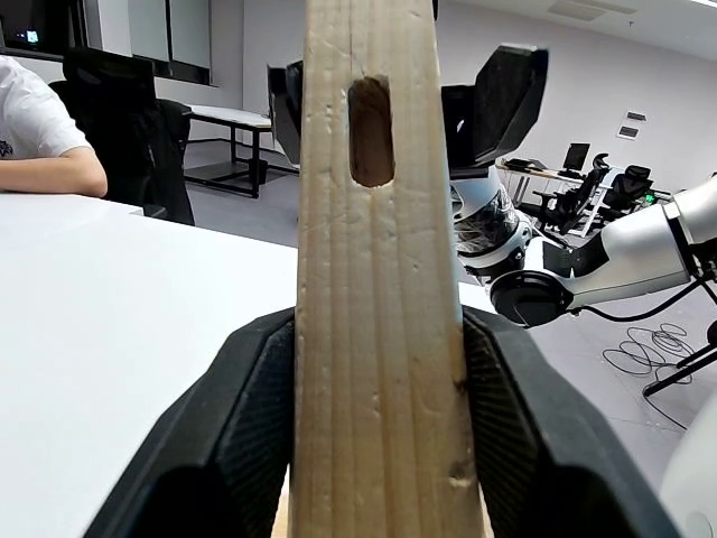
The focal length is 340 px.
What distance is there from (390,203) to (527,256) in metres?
0.29

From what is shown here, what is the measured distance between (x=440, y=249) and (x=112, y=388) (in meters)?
0.38

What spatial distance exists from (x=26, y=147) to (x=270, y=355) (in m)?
1.08

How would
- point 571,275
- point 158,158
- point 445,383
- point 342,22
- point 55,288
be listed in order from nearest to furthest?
point 445,383
point 342,22
point 571,275
point 55,288
point 158,158

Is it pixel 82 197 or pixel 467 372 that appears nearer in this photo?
pixel 467 372

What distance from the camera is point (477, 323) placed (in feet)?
0.25

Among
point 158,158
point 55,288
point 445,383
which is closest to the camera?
point 445,383

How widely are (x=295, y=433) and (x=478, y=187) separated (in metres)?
0.26

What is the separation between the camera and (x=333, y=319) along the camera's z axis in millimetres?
79

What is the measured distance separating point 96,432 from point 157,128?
1.23m

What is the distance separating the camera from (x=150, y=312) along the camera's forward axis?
448 millimetres

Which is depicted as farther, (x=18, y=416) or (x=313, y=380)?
(x=18, y=416)

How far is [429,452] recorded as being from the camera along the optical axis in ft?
0.24

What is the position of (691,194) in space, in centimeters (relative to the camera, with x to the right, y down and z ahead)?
(27.4, -8.3, 28.8)

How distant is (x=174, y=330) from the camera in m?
0.42

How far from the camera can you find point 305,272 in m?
0.08

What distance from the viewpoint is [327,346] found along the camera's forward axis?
7.7cm

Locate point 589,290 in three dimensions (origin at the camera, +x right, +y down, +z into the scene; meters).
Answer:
(0.210, -0.001, 0.326)

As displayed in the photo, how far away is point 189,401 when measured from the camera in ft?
0.19

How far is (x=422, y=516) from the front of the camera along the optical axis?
2.74 inches

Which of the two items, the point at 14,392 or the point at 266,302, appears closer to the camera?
the point at 14,392

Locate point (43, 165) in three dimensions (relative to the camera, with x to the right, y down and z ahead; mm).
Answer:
(-697, -269, 718)

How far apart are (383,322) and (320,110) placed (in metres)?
0.06
